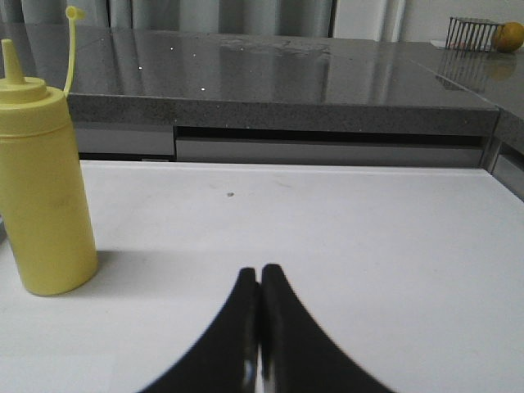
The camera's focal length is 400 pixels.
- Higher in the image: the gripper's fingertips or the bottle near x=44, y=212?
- the bottle near x=44, y=212
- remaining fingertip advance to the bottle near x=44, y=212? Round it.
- approx. 18 centimetres
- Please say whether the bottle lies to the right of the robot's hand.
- no
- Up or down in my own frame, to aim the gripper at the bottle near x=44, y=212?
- down
